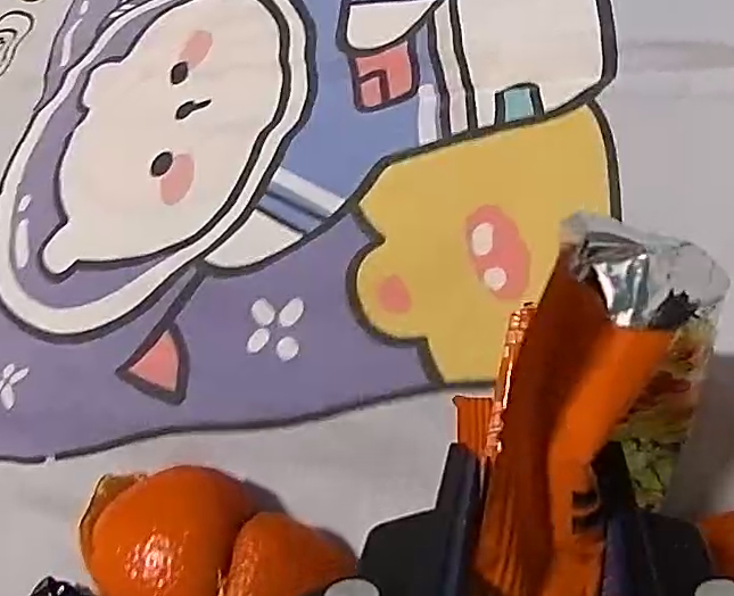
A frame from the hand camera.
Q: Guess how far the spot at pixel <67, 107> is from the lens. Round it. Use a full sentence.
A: The z-distance from the camera to the spot at pixel <67, 107> is 29 cm.
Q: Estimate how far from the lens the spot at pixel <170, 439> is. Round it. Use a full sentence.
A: Relative to the camera, the spot at pixel <170, 439> sits at a depth of 19 cm.
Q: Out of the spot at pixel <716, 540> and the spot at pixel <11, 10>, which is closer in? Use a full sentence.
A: Of the spot at pixel <716, 540> and the spot at pixel <11, 10>, the one in front from the camera's view is the spot at pixel <716, 540>.
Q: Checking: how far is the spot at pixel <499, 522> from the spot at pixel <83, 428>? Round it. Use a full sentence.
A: The segment joining the spot at pixel <499, 522> and the spot at pixel <83, 428> has a length of 16 cm.
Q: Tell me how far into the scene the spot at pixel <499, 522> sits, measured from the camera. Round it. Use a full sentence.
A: The camera sees the spot at pixel <499, 522> at a depth of 9 cm.
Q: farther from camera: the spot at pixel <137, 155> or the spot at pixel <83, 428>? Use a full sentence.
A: Given the spot at pixel <137, 155> and the spot at pixel <83, 428>, the farther one from the lens is the spot at pixel <137, 155>.
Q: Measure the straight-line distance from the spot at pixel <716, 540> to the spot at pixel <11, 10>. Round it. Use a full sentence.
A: The distance of the spot at pixel <716, 540> from the spot at pixel <11, 10> is about 45 cm.
